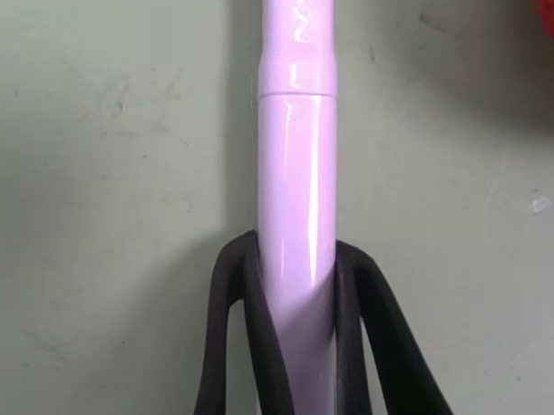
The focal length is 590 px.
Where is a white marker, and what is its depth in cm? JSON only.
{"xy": [296, 175], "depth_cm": 14.0}
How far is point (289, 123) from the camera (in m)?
0.139
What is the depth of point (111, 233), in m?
0.131
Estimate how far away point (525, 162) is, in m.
0.126
